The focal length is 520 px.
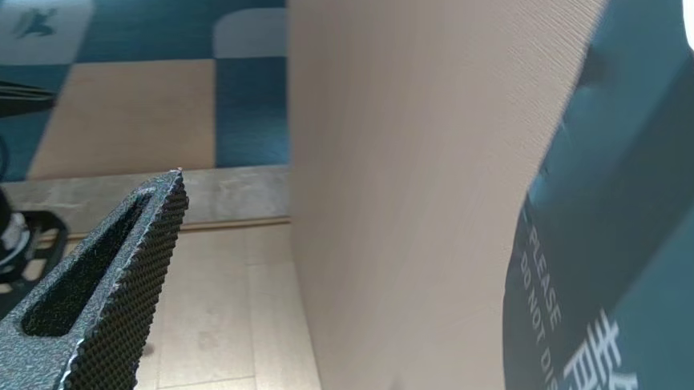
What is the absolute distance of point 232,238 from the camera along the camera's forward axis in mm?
1326

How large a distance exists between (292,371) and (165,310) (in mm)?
347

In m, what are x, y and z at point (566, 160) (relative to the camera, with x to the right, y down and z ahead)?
(0.050, -0.008, 0.119)

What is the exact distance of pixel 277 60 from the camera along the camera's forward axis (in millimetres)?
1979

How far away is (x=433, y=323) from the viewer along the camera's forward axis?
0.39 meters

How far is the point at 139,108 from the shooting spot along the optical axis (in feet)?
5.75

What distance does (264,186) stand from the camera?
144.1 centimetres

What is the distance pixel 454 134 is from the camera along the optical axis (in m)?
0.32

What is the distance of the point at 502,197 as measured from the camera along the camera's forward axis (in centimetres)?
26.9

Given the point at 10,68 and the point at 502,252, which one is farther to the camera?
the point at 10,68

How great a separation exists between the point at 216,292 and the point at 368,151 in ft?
2.65

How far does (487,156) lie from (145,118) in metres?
1.62

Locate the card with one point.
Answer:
[670, 292]

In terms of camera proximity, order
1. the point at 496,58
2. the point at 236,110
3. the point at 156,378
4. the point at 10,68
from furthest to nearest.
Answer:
1. the point at 10,68
2. the point at 236,110
3. the point at 156,378
4. the point at 496,58

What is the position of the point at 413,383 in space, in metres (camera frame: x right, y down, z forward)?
(0.060, 0.172, 0.463)

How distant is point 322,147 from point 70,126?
128.4 centimetres

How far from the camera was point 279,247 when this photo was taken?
129.6cm

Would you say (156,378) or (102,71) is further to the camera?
(102,71)
